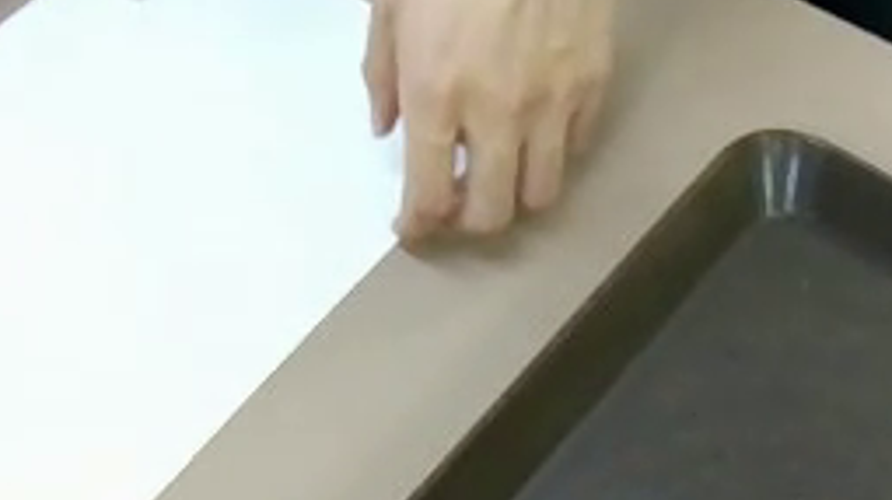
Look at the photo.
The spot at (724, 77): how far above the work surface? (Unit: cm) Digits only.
0.0
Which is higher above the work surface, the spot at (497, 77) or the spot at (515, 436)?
spot at (497, 77)
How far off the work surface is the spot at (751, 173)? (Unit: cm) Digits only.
2.2
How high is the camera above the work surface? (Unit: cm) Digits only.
41.1
